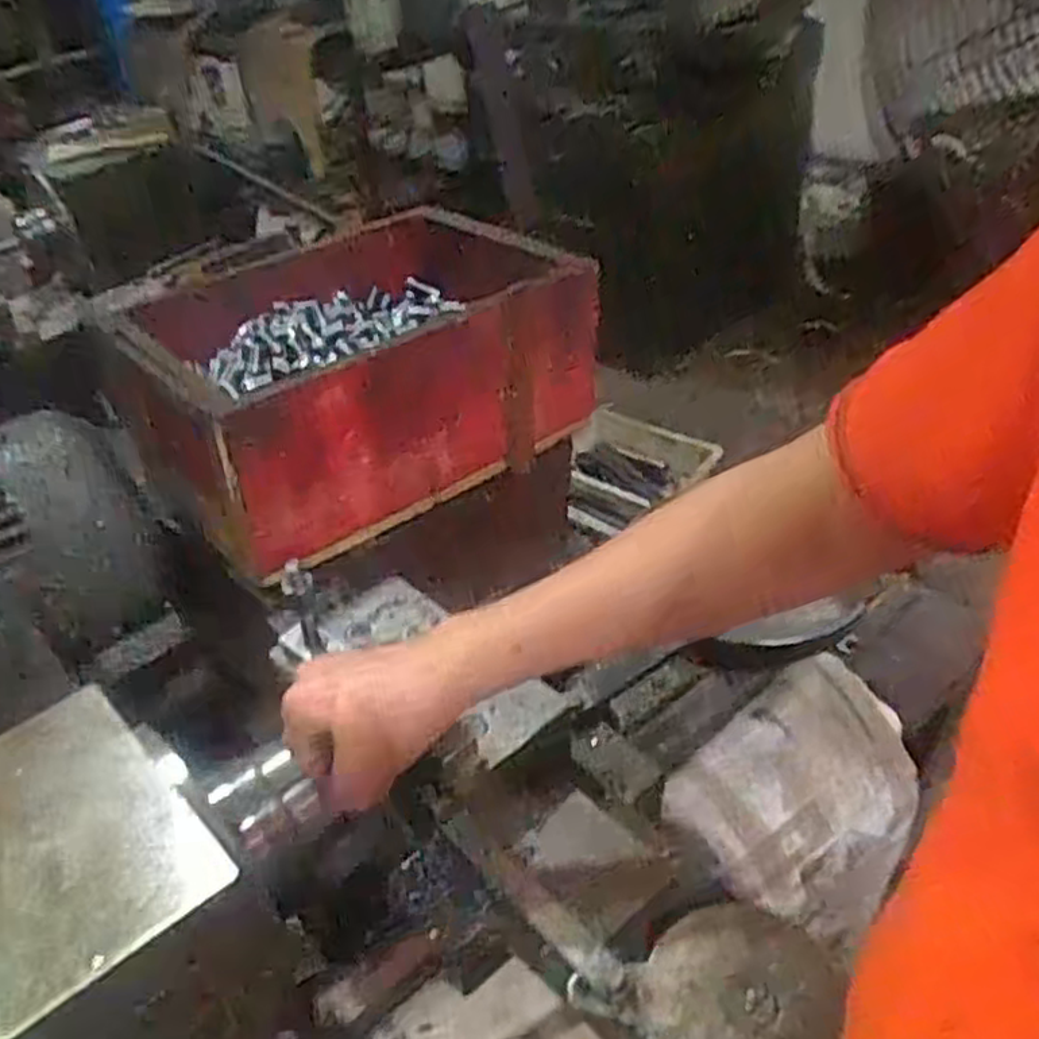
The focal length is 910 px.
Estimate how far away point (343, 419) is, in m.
0.739
